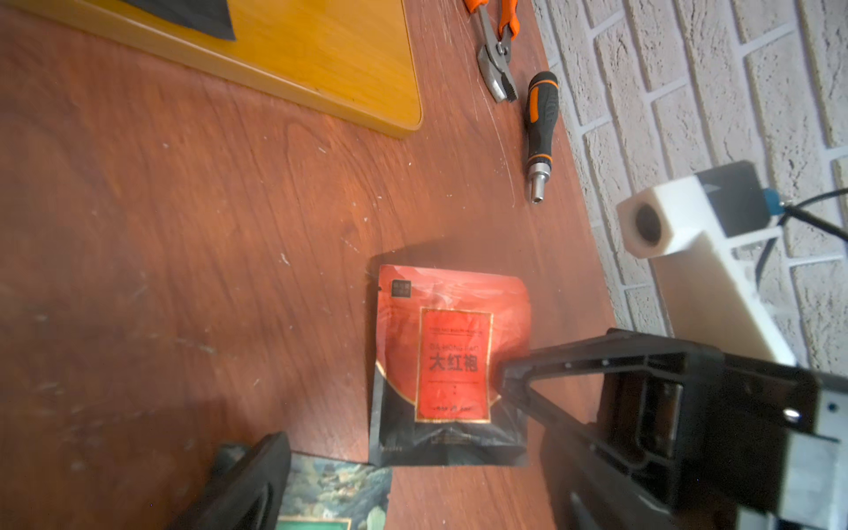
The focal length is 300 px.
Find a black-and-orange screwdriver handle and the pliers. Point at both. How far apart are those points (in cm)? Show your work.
Black-and-orange screwdriver handle: at (543, 94), depth ≈ 32.0 cm
Pliers: at (496, 52), depth ≈ 29.4 cm
Offset in the image plane ≈ 6.3 cm
Depth offset = 32.0 - 29.4 = 2.6 cm
Distance = √(offset in the image plane² + depth offset²) = √(6.3² + 2.6²) = 6.8 cm
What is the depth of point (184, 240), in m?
0.101
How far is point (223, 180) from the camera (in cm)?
11.3
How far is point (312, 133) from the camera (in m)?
0.143
